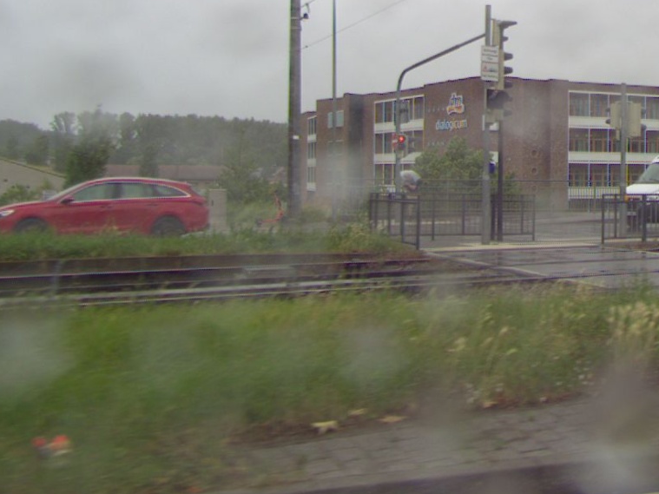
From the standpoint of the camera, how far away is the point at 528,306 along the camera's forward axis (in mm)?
6579

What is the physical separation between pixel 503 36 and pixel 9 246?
8.92 meters

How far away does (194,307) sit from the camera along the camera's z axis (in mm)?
6284

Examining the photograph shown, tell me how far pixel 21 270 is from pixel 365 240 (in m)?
5.03

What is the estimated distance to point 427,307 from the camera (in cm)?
638

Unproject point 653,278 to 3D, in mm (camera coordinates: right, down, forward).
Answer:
(3207, 329, 8156)

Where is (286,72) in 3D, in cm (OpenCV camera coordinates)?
(-152, -613, 3192)

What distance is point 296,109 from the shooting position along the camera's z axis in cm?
3202

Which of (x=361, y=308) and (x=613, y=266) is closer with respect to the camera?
(x=361, y=308)

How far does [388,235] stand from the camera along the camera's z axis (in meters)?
14.8

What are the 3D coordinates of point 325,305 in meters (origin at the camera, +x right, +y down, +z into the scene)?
(-0.01, 0.39, 6.25)

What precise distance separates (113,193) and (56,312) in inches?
552

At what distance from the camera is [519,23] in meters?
15.8

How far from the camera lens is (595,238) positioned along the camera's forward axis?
51.8 ft

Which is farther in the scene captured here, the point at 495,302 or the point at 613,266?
the point at 613,266

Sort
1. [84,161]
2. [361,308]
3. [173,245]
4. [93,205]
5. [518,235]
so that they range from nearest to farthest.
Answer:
1. [361,308]
2. [173,245]
3. [518,235]
4. [93,205]
5. [84,161]

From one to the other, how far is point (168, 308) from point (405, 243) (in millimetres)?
8199

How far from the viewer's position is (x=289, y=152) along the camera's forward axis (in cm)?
3202

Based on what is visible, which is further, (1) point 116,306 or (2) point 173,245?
(2) point 173,245

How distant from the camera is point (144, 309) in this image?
644 cm

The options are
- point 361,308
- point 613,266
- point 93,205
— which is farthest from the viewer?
point 93,205

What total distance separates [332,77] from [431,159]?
38.7 feet

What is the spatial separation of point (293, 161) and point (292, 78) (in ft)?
9.46
